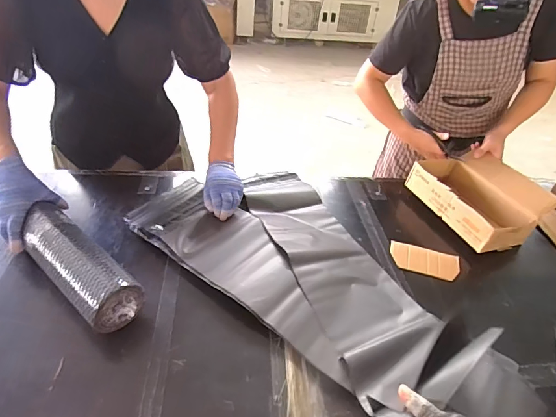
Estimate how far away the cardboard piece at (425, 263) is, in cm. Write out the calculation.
Endpoints: (390, 253), (460, 270)
Physical size ≈ 16.7 cm
Apparent size = √((460 - 390)² + (270 - 253)²) = 72 px
Focal length ≈ 380 px
Depth = focal length · physical size / apparent size = 380 · 16.7 / 72 = 88.1 cm
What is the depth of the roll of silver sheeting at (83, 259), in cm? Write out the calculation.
Endpoints: (26, 216), (131, 321)
Physical size ≈ 27.1 cm
Apparent size = √((131 - 26)² + (321 - 216)²) = 148 px
Depth = focal length · physical size / apparent size = 380 · 27.1 / 148 = 69.6 cm
